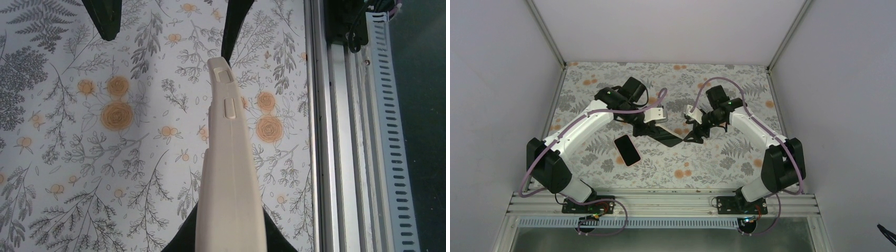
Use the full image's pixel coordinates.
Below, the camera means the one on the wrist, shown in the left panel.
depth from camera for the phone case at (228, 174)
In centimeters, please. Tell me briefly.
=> In camera coordinates, the phone case at (228, 174) has a depth of 6.5 centimeters.
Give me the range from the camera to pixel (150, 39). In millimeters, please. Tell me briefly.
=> The depth of pixel (150, 39) is 321 millimeters.
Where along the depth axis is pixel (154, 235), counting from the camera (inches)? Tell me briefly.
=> The camera sees pixel (154, 235) at a depth of 10.4 inches.
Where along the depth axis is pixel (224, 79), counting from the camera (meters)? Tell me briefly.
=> The estimated depth of pixel (224, 79) from the camera is 0.113 meters.
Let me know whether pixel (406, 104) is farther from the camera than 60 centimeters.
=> Nope
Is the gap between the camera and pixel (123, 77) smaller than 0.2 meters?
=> Nope
